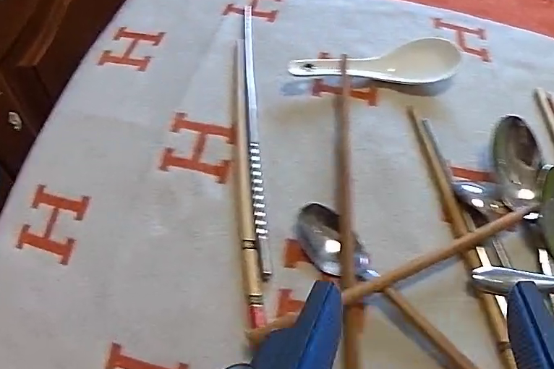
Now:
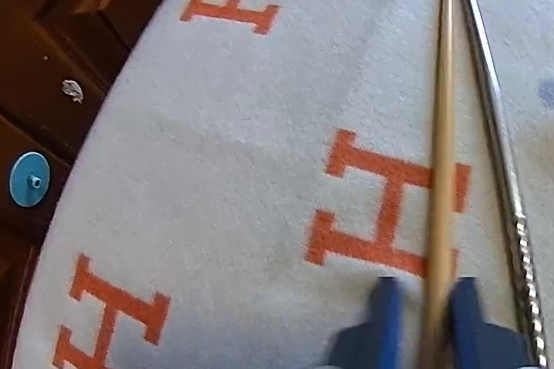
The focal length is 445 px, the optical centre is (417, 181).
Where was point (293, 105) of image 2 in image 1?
[156, 103]
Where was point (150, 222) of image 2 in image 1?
[81, 163]
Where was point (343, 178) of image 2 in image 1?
[178, 133]
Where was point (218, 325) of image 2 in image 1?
[114, 205]
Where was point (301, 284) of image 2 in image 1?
[155, 180]
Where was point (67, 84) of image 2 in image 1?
[11, 115]
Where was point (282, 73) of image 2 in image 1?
[151, 89]
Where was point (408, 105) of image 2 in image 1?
[211, 100]
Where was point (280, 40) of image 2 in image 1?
[150, 73]
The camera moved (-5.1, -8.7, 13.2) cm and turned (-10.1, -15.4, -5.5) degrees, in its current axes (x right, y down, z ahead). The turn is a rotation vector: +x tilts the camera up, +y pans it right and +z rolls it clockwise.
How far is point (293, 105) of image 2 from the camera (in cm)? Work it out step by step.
Same point in image 1: (156, 103)
Lens distortion: too large to triangulate
Depth ≈ 15.2 cm
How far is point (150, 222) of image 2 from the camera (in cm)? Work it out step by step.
Same point in image 1: (81, 163)
Lens distortion: too large to triangulate
Depth ≈ 13.5 cm
